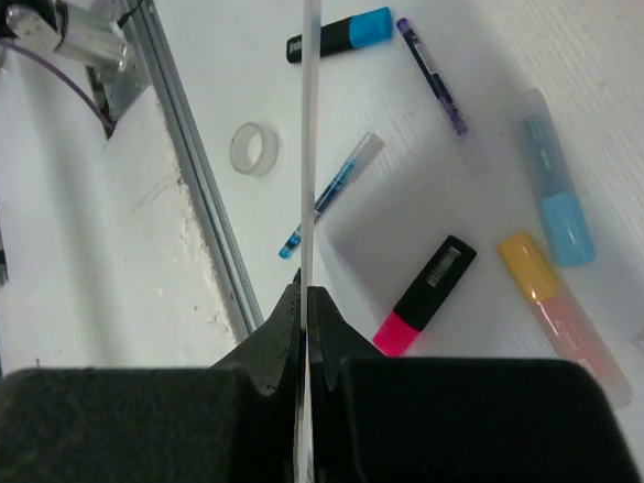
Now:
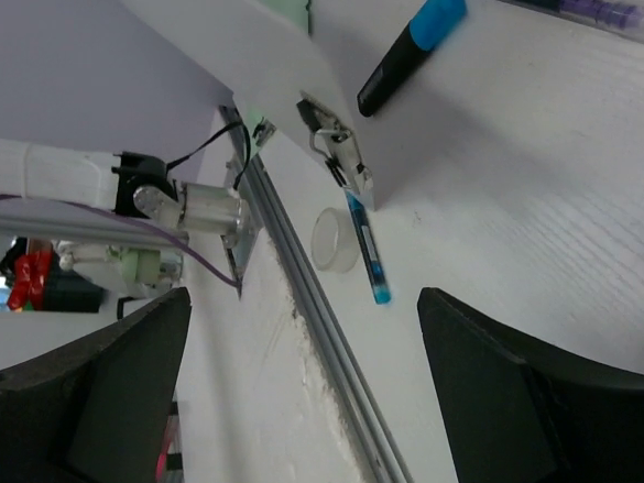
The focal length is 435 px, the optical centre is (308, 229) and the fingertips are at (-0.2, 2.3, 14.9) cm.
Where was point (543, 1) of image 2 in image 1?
[433, 85]
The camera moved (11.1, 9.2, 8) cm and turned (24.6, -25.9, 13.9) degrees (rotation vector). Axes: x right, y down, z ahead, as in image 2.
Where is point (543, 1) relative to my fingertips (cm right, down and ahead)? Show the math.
Match in image 1: (433, 85)
Lens distortion: small
Corrected for the turn = (433, 85) rotated by (-24.6, 25.9, -13.9) degrees = (652, 209)
Shift in y = 209 - 1 = 208 px
Pixels from centre = 209 - 229 = -20 px
Depth = (focal length * move down - pixels from centre * move ahead) / shift = (435 * 9.2 - (-20) * 8) / 208 = (4002 - (-160)) / 208 = 4162 / 208 = 20.0 cm
Right of the camera ≈ 11.0 cm
Down from the camera ≈ -10.7 cm
From the fingertips = (right, down, depth) - fingertips = (11.0, -10.7, 20.0) - (-0.2, 2.3, 14.9) = (11.2, -13.0, 5.1) cm
Would closing now pinch that exact spot? no
